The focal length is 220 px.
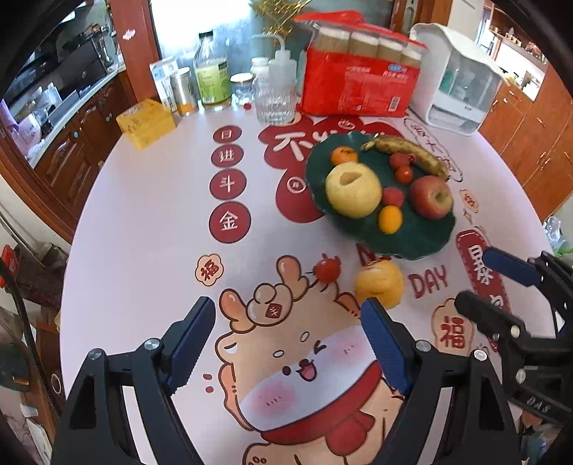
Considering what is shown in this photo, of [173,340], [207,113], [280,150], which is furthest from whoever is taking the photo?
[207,113]

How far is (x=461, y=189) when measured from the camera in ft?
1.080

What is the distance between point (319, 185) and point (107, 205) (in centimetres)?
36.1

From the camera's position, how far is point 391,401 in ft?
0.571

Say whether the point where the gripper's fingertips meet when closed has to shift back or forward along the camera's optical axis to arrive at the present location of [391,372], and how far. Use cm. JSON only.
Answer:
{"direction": "back", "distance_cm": 6.0}

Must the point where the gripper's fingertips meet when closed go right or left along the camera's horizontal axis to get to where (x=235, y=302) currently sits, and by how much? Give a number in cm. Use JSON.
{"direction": "left", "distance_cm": 5.3}

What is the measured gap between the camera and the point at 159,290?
230mm

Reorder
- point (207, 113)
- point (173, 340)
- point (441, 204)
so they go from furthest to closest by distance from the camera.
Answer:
point (207, 113) > point (441, 204) > point (173, 340)

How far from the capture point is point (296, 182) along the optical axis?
0.311 metres

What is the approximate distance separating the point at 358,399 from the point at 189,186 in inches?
14.11

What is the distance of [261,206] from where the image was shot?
0.289 m

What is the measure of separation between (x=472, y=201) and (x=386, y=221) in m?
0.264

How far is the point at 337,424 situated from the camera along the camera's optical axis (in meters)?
0.166

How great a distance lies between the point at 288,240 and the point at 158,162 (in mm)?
286

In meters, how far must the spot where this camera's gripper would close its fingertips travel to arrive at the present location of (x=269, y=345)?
0.106

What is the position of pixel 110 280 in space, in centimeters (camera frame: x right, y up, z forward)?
(-24.1, -5.3, 23.1)

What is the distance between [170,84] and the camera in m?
0.356

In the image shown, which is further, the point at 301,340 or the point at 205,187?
the point at 205,187

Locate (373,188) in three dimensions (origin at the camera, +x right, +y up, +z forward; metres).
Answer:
(0.102, 0.063, 0.235)

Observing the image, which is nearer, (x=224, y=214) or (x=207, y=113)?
(x=224, y=214)

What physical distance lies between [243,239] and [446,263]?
283 millimetres

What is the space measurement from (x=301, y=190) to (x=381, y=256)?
14.0 centimetres

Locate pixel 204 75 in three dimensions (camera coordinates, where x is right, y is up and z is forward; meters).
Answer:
(-0.166, 0.343, 0.332)

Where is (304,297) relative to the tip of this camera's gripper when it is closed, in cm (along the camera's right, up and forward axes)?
(2.1, -2.5, 10.2)

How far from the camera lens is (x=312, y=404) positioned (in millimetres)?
177

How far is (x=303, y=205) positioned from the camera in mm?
291
